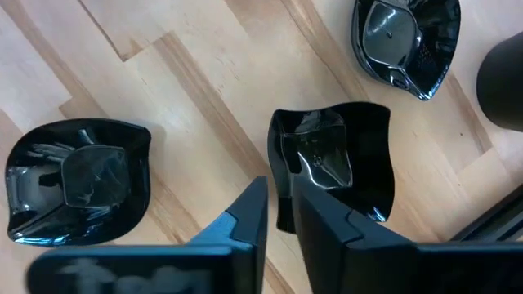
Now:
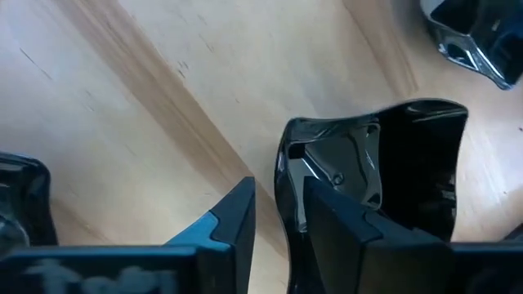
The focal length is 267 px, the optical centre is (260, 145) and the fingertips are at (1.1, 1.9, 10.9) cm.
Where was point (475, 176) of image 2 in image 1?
[429, 171]
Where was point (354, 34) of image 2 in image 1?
[322, 68]
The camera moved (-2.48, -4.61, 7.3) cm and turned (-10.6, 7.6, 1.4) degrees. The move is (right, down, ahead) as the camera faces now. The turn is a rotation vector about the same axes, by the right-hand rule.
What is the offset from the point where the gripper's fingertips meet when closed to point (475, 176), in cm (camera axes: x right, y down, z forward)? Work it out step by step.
Same point in image 1: (429, 171)
Lens distortion: small
With the camera's turn undone = (429, 171) rotated by (10.6, -7.6, -1.4) degrees = (383, 118)
Disparity in x = 383 − 475 = -92 px
Pixels from centre = 383 − 260 = 123 px
Depth = (focal length × move right − pixels from centre × move ahead) / disparity = (267 × (-2.48) − 123 × 7.3) / (-92) = (-662.16 − 897.9) / (-92) = -1560.06 / (-92) = 17.0 cm
Right of the camera ≈ 13.9 cm
Down from the camera ≈ 2.0 cm
Offset = (right, down, depth) − fingertips = (13.9, 2.0, 17.0) − (1.1, 1.9, 10.9) = (12.8, 0.1, 6.1) cm
Would the fingertips close on that exact spot? no
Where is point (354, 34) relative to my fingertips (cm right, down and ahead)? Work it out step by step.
Same point in image 1: (322, 68)
Lens distortion: small
With the camera's turn undone = (322, 68) rotated by (10.6, -7.6, -1.4) degrees = (286, 12)
Disparity in x = 286 − 354 = -68 px
Pixels from centre = 286 − 260 = 26 px
Depth = (focal length × move right − pixels from centre × move ahead) / disparity = (267 × (-2.48) − 26 × 7.3) / (-68) = (-662.16 − 189.8) / (-68) = -851.96 / (-68) = 12.5 cm
Right of the camera = (x − centre x) × depth / focal length = (354 − 260) × 12.5 / 267 = 4.4 cm
Down from the camera = (y − centre y) × depth / focal length = (34 − 145) × 12.5 / 267 = -5.2 cm
Offset = (right, down, depth) − fingertips = (4.4, -5.2, 12.5) − (1.1, 1.9, 10.9) = (3.3, -7.1, 1.6) cm
Would the fingertips close on that exact spot? no
